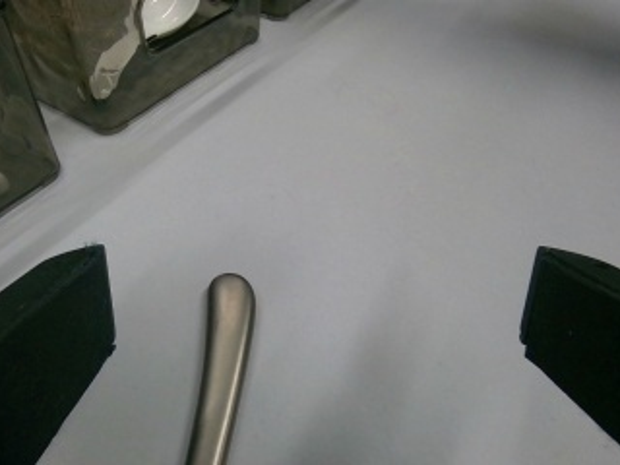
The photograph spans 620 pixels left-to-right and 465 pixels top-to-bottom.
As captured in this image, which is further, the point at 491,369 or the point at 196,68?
the point at 196,68

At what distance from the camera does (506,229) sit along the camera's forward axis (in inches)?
8.29

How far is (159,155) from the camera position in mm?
213

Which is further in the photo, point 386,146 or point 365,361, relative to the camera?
point 386,146

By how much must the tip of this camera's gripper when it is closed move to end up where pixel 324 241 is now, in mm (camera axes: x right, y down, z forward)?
(5, -4, 76)

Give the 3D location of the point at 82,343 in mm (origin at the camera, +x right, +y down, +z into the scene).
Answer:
(-42, 21, 75)

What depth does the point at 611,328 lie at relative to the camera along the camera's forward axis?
70 mm

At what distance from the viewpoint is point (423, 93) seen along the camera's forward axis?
28.3cm

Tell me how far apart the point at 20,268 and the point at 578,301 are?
7.18 inches

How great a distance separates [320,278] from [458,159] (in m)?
0.117

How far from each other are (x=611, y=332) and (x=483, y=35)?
34.6 cm

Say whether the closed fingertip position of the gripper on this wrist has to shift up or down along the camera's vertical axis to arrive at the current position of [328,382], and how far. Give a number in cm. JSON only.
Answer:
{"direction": "down", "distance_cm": 4.5}

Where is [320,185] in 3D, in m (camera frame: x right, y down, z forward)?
(0.005, -0.024, 0.214)

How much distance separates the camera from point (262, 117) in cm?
24.5

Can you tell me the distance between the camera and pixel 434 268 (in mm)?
189

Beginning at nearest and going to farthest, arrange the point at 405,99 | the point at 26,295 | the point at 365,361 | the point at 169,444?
1. the point at 26,295
2. the point at 169,444
3. the point at 365,361
4. the point at 405,99

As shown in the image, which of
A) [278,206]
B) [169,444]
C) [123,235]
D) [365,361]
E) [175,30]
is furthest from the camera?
[175,30]

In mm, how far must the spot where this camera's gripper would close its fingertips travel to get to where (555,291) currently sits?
55

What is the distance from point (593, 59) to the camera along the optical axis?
34.7 cm

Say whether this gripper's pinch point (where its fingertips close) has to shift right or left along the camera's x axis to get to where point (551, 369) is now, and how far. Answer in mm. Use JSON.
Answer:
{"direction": "right", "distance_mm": 44}

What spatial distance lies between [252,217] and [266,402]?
8.4cm

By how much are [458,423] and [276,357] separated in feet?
0.216

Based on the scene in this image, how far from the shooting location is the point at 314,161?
0.739 feet

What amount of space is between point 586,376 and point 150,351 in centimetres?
12.7

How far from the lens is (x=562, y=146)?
0.863 feet

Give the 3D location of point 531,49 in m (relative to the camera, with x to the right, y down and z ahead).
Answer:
(0.176, -0.146, 0.346)

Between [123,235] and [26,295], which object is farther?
[123,235]
